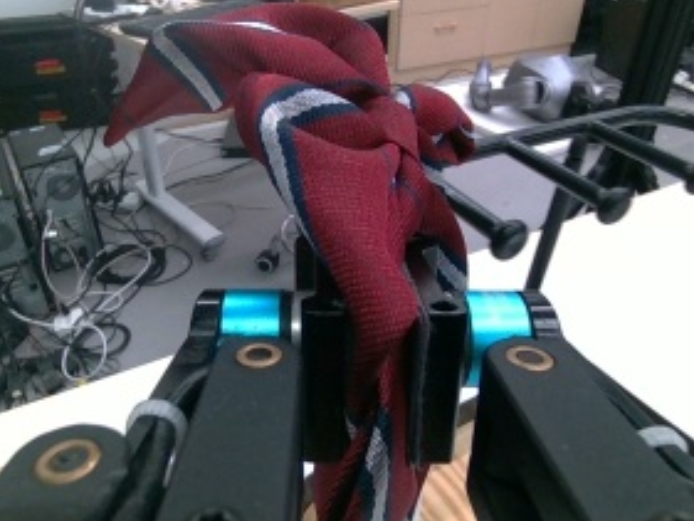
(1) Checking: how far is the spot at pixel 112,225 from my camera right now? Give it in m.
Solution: 1.714
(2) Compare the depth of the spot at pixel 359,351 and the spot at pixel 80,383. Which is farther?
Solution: spot at pixel 80,383
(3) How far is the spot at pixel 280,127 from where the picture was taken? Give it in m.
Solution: 0.073
